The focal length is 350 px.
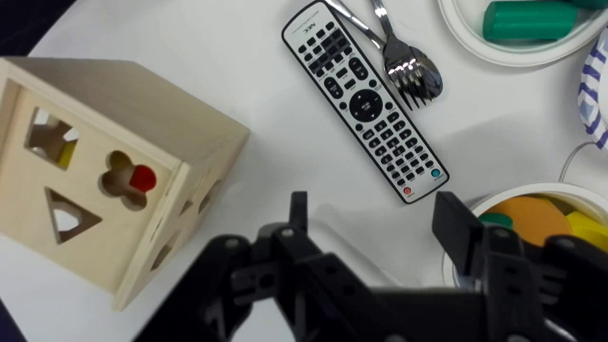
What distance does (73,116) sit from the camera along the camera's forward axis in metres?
0.23

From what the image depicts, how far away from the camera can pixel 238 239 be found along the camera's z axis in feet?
0.38

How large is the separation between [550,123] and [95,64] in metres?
0.40

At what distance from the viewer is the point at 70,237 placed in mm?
264

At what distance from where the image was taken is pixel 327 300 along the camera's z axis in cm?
8.4

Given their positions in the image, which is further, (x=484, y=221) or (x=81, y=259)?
(x=484, y=221)

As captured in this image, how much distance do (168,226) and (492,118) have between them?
29.6 centimetres

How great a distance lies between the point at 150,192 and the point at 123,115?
5.5 cm

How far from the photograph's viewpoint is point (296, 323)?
0.11m

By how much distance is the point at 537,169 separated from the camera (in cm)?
33.2

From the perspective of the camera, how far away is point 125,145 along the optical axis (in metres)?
0.23

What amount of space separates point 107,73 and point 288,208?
0.20 m

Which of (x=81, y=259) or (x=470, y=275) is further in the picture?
(x=81, y=259)

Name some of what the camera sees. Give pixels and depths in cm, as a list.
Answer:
- remote (366, 104): 31.4 cm
- wooden cube box (118, 166): 24.8 cm

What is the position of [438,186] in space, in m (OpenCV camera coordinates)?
(0.128, 0.014, 0.341)

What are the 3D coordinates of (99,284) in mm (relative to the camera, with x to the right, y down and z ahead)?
(-160, 86, 267)

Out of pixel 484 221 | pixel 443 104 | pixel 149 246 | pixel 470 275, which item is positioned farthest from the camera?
pixel 443 104

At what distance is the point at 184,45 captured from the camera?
0.34 meters
